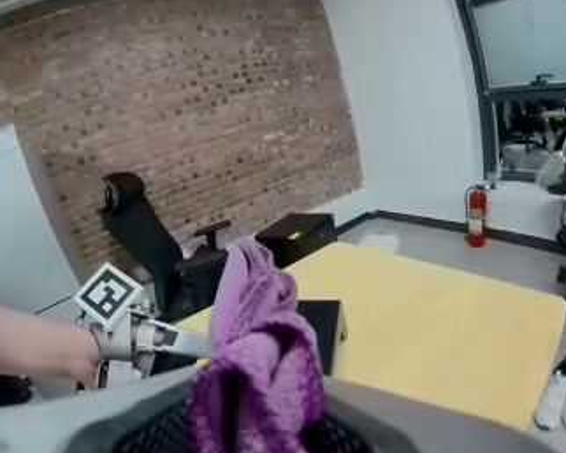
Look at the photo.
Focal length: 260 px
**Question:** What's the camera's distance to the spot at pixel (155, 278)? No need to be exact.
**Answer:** Approximately 1.1 metres

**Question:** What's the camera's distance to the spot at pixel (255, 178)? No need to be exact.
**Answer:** Approximately 2.0 metres

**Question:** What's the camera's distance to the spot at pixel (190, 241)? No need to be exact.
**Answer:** Approximately 1.8 metres

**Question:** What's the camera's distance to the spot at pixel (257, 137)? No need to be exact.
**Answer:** Approximately 2.0 metres

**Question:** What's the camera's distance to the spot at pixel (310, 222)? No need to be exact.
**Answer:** Approximately 1.7 metres

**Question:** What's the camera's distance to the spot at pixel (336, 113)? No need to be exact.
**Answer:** Approximately 2.3 metres

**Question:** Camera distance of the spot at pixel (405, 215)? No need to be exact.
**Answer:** Approximately 2.4 metres

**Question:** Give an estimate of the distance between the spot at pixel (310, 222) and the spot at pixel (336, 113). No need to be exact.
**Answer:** Approximately 1.2 metres

